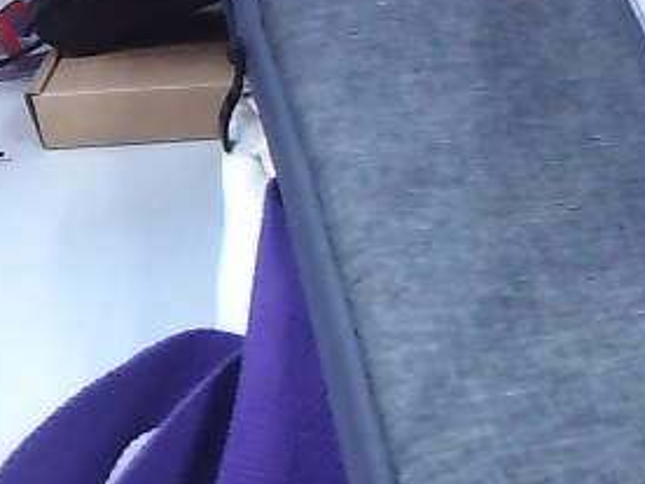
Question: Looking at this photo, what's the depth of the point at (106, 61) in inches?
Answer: 20.4

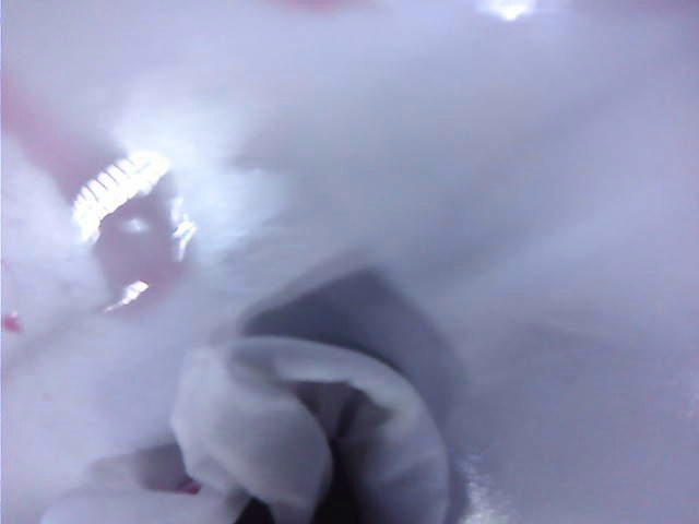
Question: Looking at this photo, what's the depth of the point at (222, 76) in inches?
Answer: 3.6

